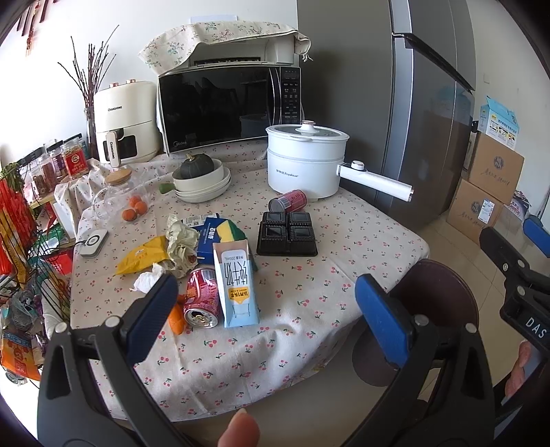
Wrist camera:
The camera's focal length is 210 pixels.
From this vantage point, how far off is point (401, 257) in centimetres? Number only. 36.3
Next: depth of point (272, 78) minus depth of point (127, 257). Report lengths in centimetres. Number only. 19.2
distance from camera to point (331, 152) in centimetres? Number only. 49.2
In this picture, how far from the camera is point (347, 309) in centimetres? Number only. 27.4
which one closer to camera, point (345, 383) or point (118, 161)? point (345, 383)
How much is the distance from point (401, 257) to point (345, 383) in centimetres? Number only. 37.1
